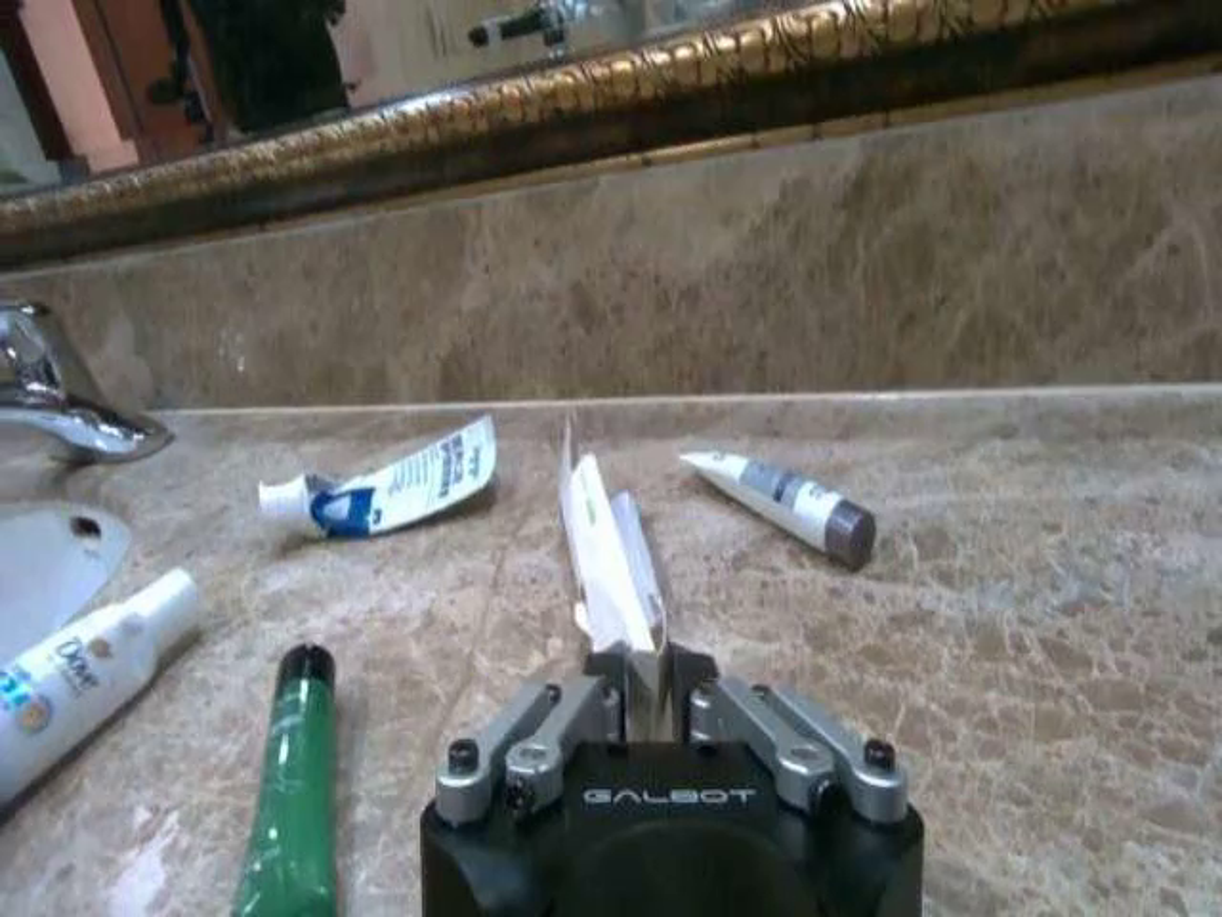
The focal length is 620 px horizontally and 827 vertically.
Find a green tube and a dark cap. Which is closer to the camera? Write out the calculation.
Green tube: pixel (291, 851), depth ≈ 21.0 cm
Dark cap: pixel (308, 660), depth ≈ 27.2 cm
Compare the depths: 21.0 < 27.2
Closer: green tube
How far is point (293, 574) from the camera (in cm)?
37.6
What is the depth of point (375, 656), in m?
0.31
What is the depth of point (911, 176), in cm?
35.9
